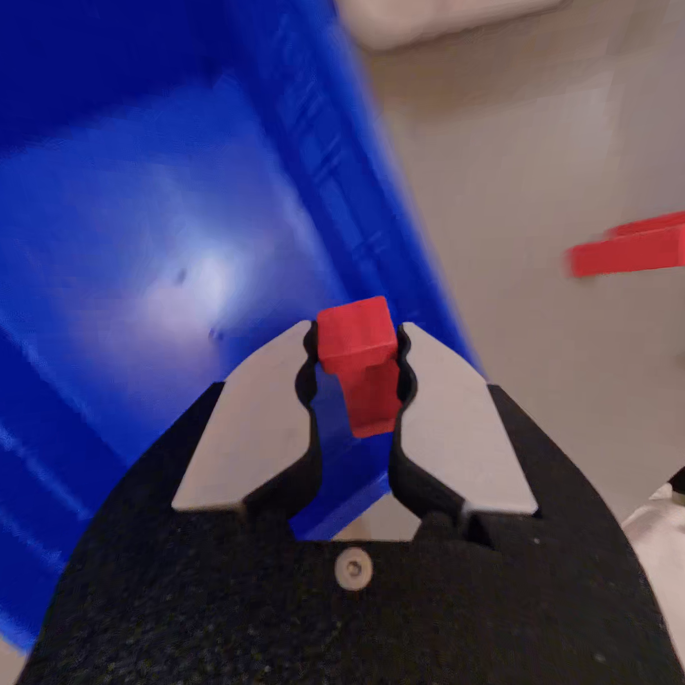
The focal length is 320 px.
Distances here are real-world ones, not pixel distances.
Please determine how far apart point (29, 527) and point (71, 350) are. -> 98 millimeters.
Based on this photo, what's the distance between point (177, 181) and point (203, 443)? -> 189 millimeters.
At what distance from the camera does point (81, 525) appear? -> 157 millimeters.
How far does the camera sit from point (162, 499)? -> 63 millimeters.
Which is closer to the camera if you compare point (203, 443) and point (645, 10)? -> Point (203, 443).
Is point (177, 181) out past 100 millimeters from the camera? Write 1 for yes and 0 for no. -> 1
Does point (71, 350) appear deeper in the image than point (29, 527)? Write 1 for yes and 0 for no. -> 1
